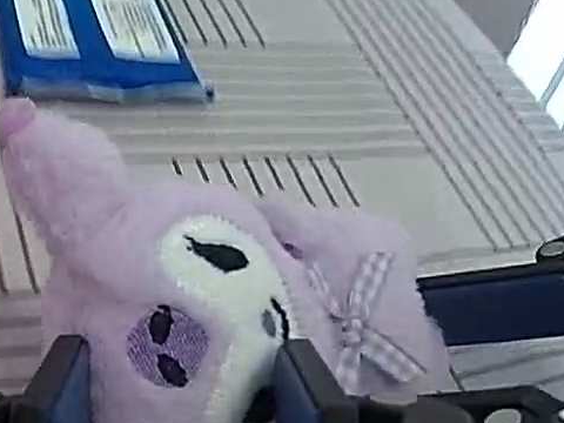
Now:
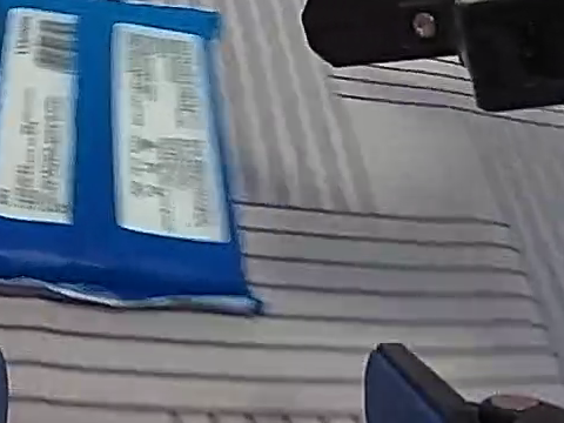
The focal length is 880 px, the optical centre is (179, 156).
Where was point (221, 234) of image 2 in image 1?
[176, 56]
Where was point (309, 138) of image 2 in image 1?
[214, 3]
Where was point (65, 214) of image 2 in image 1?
[74, 48]
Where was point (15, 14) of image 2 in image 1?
out of view
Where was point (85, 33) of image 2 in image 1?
out of view
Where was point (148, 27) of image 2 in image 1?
out of view
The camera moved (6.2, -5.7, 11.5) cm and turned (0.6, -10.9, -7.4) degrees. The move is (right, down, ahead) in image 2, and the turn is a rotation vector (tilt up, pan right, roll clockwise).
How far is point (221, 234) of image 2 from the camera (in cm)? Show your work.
Match in image 1: (176, 56)
Lens distortion: small
Without the rotation = (176, 56) rotated by (-0.6, 10.9, 7.4) degrees = (357, 75)
Shift in y = 75 - 234 = -159 px
Pixels from centre = 75 - 156 = -81 px
Depth = (focal length · move down - pixels from centre · move ahead) / shift = (880 · (-5.7) - (-81) · 11.5) / (-159) = (-5016 - (-931.5)) / (-159) = -4084.5 / (-159) = 25.7 cm
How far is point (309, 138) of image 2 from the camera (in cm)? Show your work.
Match in image 1: (214, 3)
Lens distortion: small
Without the rotation = (214, 3) rotated by (-0.6, 10.9, 7.4) degrees = (404, 25)
Shift in y = 25 - 138 = -113 px
Pixels from centre = 25 - 156 = -131 px
Depth = (focal length · move down - pixels from centre · move ahead) / shift = (880 · (-5.7) - (-131) · 11.5) / (-113) = (-5016 - (-1506.5)) / (-113) = -3509.5 / (-113) = 31.1 cm
